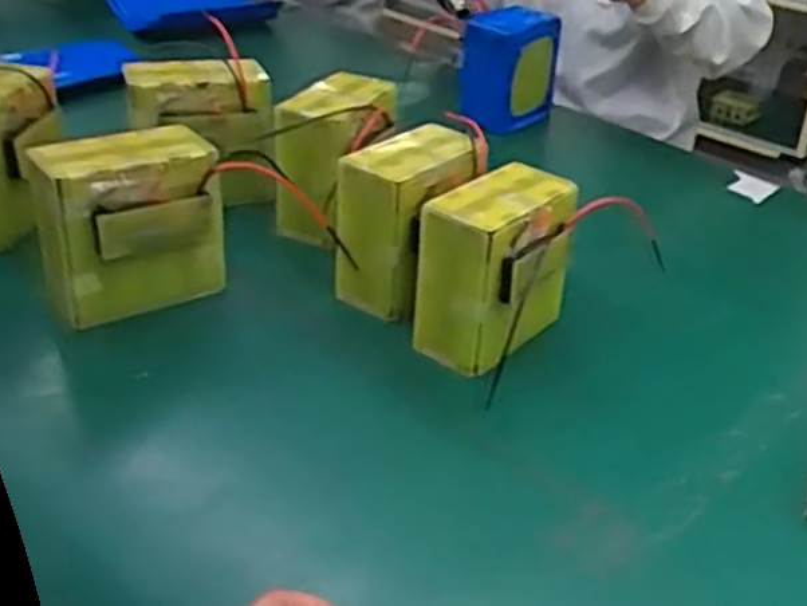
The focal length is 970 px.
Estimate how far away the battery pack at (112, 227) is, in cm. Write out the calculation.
Endpoints: (37, 238), (223, 202)
Actual size ≈ 16.4 cm
Size in the image = √((223 - 37)² + (238 - 202)²) = 189 px
Distance from the camera = focal length × actual size / size in the image = 970 × 16.4 / 189 = 84.2 cm
